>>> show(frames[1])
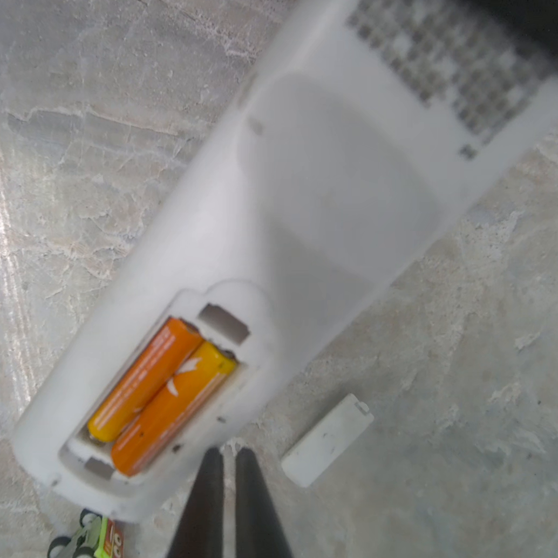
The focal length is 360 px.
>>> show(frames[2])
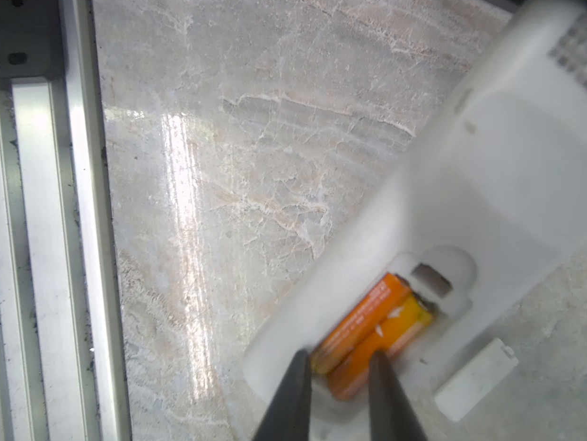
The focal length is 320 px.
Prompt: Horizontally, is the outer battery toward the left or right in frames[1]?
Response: left

